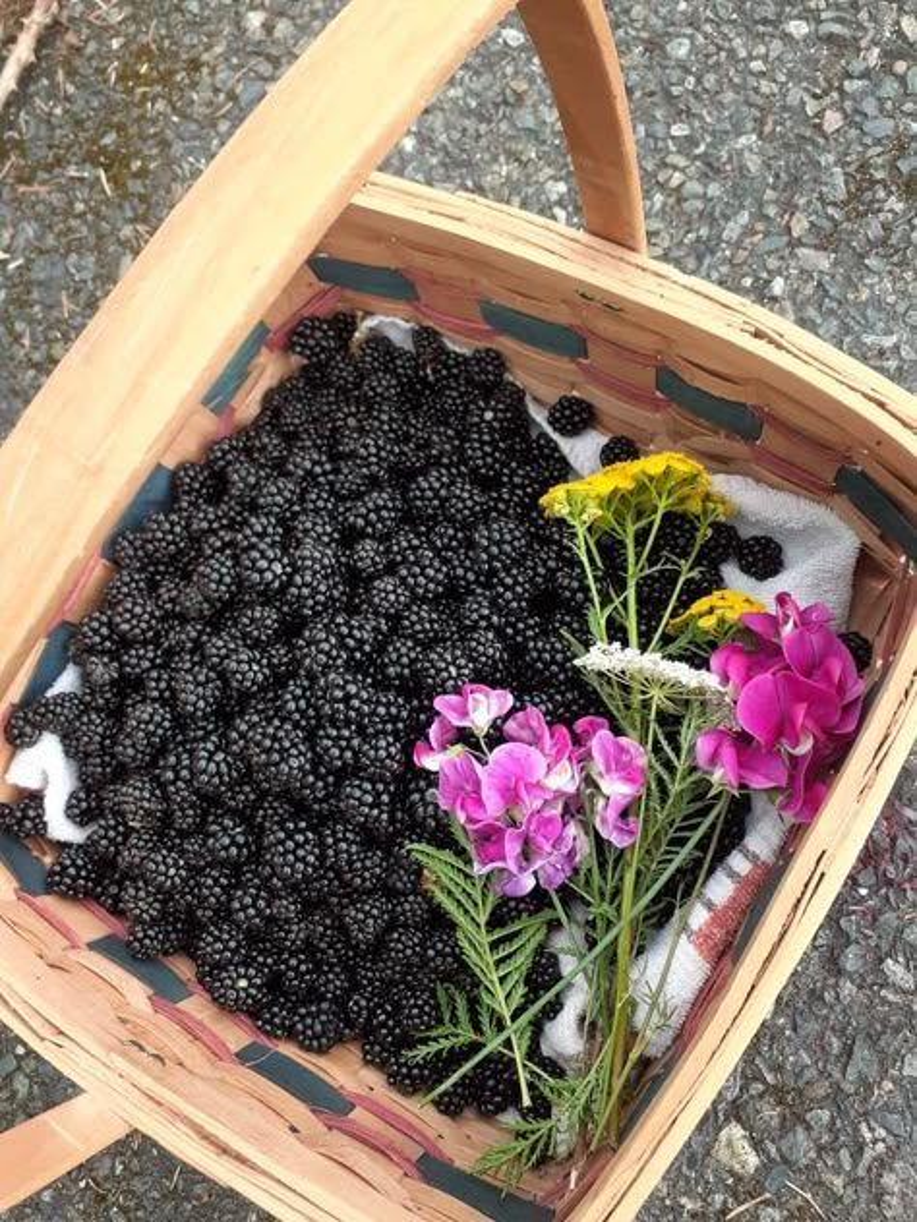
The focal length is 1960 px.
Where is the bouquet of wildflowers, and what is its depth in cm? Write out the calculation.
Pixel: (618, 791)
Edge pixels: (484, 1168), (722, 501)
Size in the image = √((722 - 484)² + (1168 - 501)²) = 708 px
Physical size ≈ 23.6 cm
Distance = focal length × physical size / size in the image = 1960 × 23.6 / 708 = 65.3 cm
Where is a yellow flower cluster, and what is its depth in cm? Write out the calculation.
Pixel: (637, 492)
Edge pixels: (540, 501), (710, 484)
Size in the image = √((710 - 540)² + (501 - 484)²) = 171 px
Physical size ≈ 5.8 cm
Distance = focal length × physical size / size in the image = 1960 × 5.8 / 171 = 66.5 cm
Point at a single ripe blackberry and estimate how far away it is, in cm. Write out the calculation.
Pixel: (314, 582)
Edge pixels: (310, 617), (320, 544)
Size in the image = √((320 - 310)² + (617 - 544)²) = 74 px
Physical size ≈ 2.6 cm
Distance = focal length × physical size / size in the image = 1960 × 2.6 / 74 = 68.9 cm
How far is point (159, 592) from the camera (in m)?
0.707
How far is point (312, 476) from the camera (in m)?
0.716
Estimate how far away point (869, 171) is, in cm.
86.9
